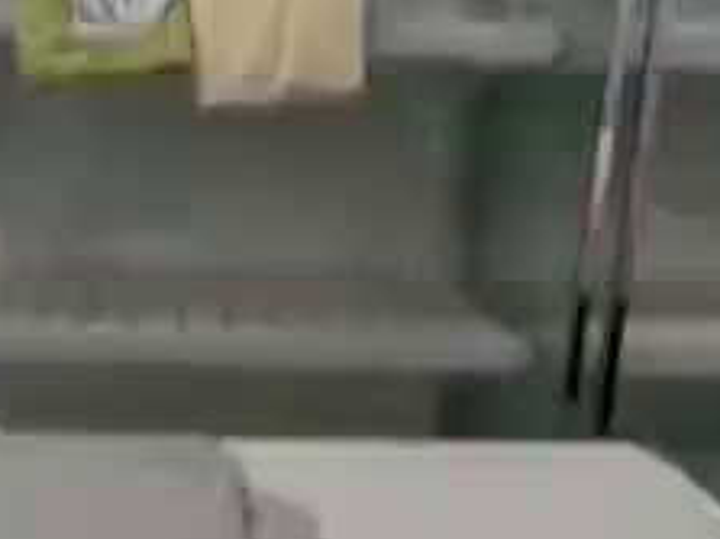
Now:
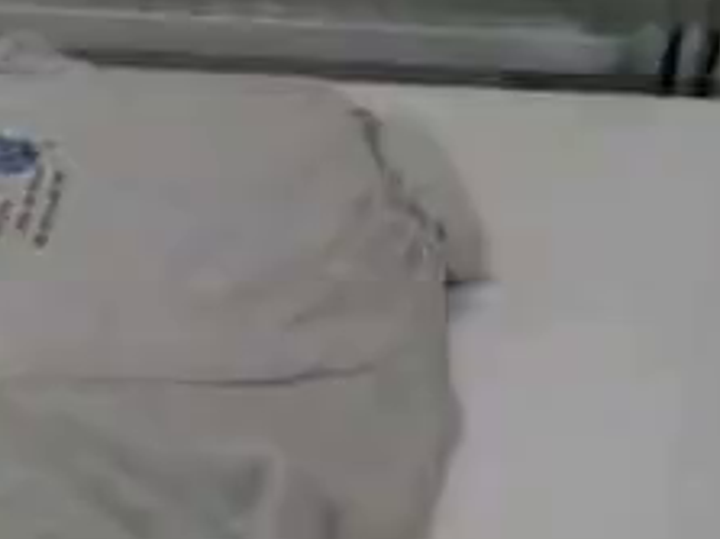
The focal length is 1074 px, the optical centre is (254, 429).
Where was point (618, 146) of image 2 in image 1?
[486, 513]
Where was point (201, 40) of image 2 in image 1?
[139, 352]
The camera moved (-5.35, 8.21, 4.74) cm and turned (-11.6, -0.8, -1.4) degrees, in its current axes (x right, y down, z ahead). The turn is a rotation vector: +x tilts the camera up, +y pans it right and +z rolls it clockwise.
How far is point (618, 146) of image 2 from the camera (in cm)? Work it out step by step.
In image 1: (486, 513)
Lens distortion: small
Corrected for the turn = (486, 513) rotated by (11.6, 0.8, 1.4) degrees = (503, 301)
Disparity in y = 301 - 146 = 155 px
Pixels from centre = 301 - 429 = -128 px
Depth = (focal length × move down - pixels from centre × move ahead) / disparity = (1074 × 8.21 - (-128) × 4.74) / 155 = (8817.54 - (-606.72)) / 155 = 9424.26 / 155 = 60.8 cm
